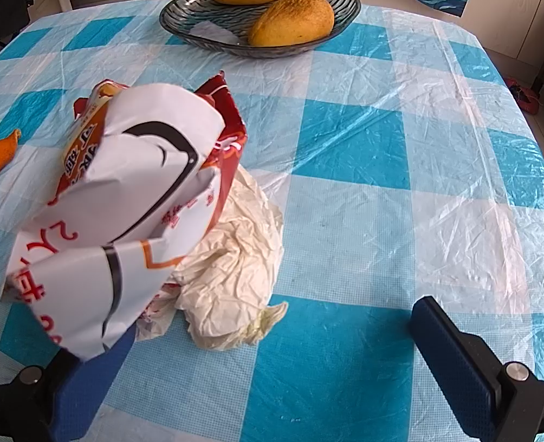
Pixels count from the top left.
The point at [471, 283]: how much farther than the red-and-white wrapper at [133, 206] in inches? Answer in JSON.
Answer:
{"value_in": 2.2}
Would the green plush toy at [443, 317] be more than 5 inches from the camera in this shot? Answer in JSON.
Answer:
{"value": null}
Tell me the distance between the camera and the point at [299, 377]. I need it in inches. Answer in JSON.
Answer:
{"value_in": 4.0}
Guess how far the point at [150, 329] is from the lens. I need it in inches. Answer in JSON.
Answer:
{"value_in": 4.2}
